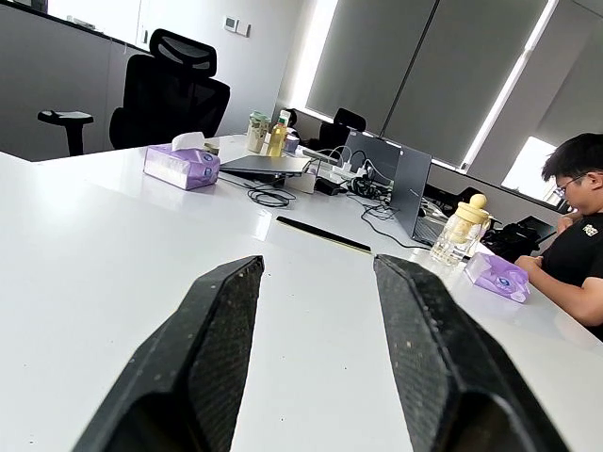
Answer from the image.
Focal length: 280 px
To centre the laptop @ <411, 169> in a zoomed-in view, which direction should the image itself be dragged, left or right?
Left.
Which side of the laptop would you tap to send it away from the middle of the picture, right or left?
Left.
If the image is split into two equal columns numbered 0 and 1 from the left, which holds the purple tissue box @ <187, 169>, column 0 or column 1?
Column 0.
